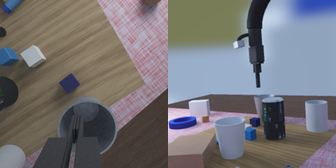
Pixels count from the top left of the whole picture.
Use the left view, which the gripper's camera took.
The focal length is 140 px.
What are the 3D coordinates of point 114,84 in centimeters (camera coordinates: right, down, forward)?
(6.8, 0.1, 29.6)

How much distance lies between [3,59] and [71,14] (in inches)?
6.27

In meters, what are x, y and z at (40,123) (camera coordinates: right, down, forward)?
(-0.097, 0.089, 0.305)

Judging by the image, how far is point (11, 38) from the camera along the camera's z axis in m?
0.284

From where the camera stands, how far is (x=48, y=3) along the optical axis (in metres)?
0.277

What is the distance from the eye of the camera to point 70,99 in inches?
11.78

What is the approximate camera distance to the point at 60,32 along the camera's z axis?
0.283m

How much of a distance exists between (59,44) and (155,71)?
213mm

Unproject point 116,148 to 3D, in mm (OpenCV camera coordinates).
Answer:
(242, 479, 1004)

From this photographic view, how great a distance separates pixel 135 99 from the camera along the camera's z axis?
300 millimetres

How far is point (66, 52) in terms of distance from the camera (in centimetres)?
28.8

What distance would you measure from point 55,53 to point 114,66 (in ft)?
0.423

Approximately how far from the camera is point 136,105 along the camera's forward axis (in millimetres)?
302

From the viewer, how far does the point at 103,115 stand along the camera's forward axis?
0.859 feet

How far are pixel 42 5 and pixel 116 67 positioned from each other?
19.8 centimetres

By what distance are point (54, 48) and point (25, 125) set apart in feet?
0.590

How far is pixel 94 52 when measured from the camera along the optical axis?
0.288 m
